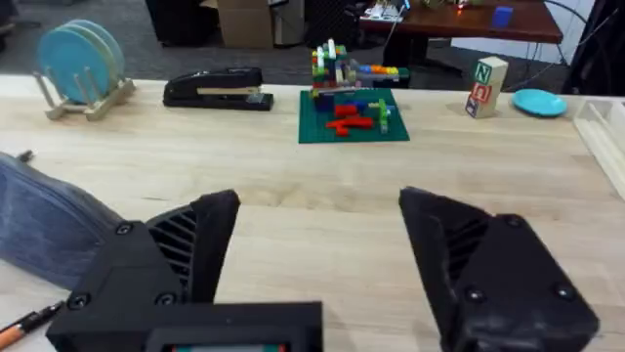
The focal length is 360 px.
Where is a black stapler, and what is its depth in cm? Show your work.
Position in the image: (225, 88)
Edges: (165, 88), (259, 88)
Size in the image = 259 - 165 = 94 px
Real size ≈ 15.9 cm
Distance from the camera = focal length · real size / size in the image = 360 · 15.9 / 94 = 60.9 cm
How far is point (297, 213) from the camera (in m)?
0.407
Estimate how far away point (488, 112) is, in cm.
55.5
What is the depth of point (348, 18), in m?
2.995
